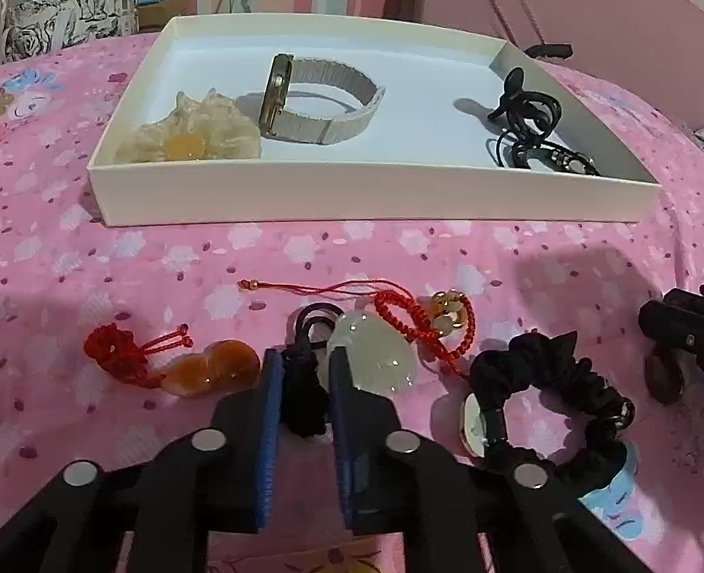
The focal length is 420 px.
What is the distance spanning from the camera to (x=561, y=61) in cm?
91.3

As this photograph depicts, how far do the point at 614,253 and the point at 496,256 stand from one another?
8.8 centimetres

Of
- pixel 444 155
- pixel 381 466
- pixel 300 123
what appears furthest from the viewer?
pixel 444 155

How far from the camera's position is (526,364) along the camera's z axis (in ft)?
0.451

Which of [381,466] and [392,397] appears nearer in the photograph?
[381,466]

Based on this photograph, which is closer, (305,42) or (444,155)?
(444,155)

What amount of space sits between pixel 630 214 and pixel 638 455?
164mm

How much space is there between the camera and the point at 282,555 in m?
0.097

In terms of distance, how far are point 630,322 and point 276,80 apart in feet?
0.729

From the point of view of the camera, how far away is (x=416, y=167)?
0.171 m

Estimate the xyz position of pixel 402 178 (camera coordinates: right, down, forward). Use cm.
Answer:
(2.2, -4.6, 17.5)

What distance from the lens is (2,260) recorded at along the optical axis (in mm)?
139

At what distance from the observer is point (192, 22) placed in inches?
11.20

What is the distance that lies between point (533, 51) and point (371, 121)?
0.939 metres

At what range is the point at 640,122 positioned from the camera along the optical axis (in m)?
0.364

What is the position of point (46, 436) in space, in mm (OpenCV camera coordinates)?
(-96, 51, 102)

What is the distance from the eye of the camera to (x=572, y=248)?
20.5 cm

